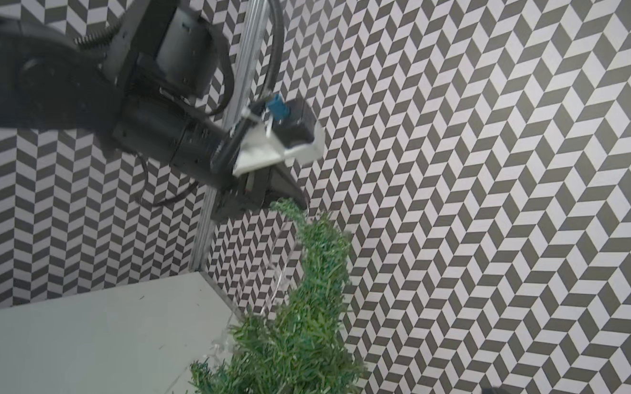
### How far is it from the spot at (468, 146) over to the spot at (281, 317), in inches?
14 inches

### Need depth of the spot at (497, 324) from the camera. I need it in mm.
443 millimeters

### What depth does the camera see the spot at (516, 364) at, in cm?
43 centimeters

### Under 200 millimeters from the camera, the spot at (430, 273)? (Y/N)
N

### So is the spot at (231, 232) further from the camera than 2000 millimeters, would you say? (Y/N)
N

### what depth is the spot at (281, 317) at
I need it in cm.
27 centimeters

